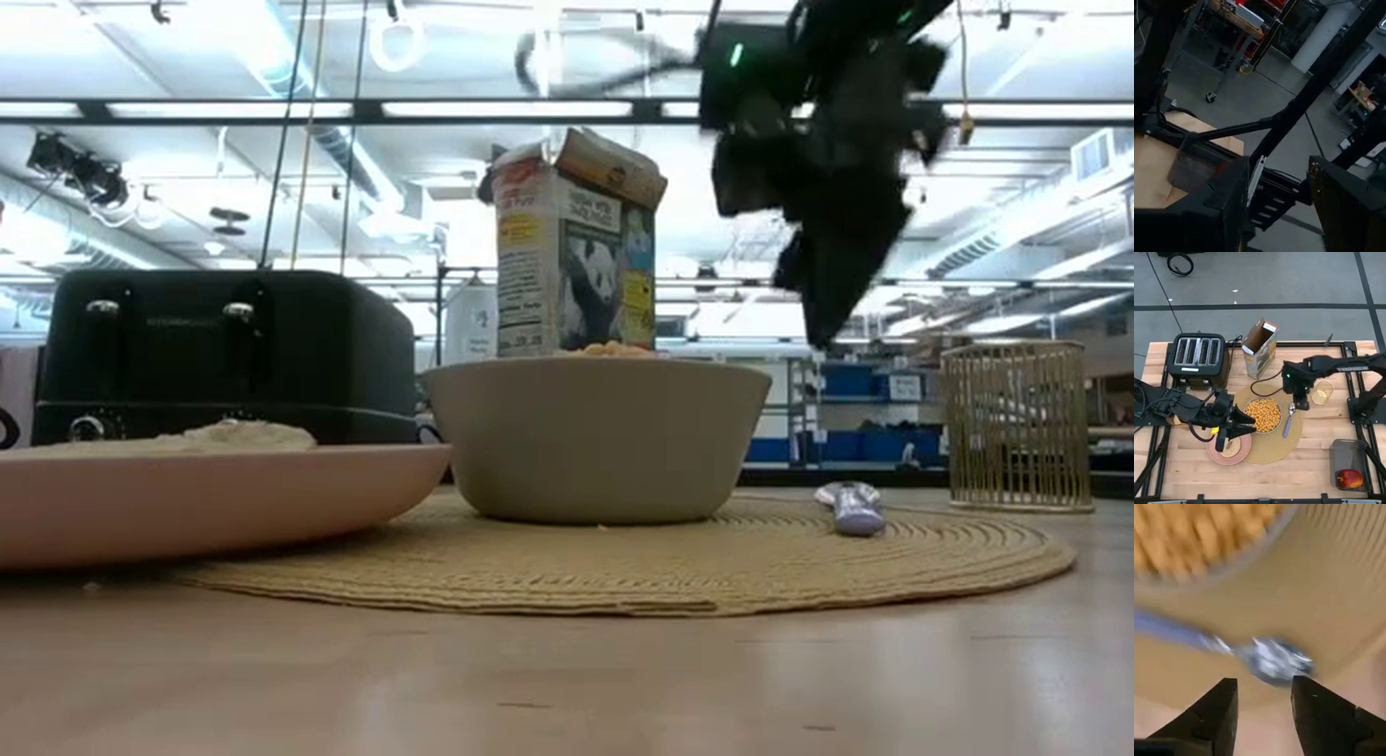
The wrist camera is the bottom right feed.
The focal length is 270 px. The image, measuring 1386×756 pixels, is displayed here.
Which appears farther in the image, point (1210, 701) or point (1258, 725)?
point (1258, 725)

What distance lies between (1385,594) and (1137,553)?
0.161 m

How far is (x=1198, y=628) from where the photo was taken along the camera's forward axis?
0.693 ft

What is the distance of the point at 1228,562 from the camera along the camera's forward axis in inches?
5.75

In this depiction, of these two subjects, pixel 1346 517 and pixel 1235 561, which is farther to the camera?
pixel 1346 517

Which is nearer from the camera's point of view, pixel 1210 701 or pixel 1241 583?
pixel 1210 701

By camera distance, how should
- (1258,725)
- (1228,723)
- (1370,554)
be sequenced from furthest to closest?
(1258,725) → (1370,554) → (1228,723)

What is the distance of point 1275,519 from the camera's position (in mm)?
133

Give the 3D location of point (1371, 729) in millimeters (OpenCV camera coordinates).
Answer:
(26, 24, 64)

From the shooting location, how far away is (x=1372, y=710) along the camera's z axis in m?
0.198

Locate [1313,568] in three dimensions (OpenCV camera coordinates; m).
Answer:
(0.037, -0.043, 0.194)

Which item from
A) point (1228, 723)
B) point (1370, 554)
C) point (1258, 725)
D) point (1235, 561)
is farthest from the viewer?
point (1258, 725)

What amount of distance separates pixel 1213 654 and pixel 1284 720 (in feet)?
0.250

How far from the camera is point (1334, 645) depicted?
197 mm

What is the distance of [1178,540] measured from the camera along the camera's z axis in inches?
5.73

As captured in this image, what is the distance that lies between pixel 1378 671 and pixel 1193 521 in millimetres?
157

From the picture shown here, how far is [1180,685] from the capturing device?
0.218m

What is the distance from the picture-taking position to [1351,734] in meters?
0.064

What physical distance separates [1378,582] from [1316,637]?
0.056 meters

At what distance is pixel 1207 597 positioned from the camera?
208mm

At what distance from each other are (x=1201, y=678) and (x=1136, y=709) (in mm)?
72

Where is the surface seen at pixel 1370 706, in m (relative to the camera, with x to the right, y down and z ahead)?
(0.079, 0.055, 0.198)

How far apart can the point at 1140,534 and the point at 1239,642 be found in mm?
102
